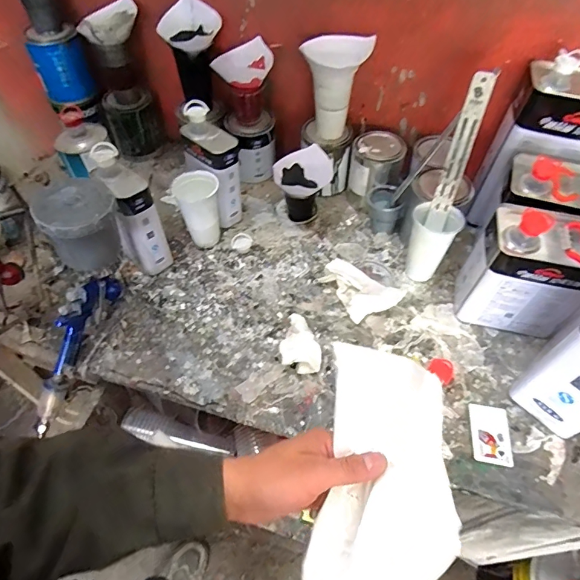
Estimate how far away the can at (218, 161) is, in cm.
83.2
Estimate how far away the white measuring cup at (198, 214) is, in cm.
80.9
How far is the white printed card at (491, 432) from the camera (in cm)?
64.0
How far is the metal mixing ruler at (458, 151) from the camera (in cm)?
70.4
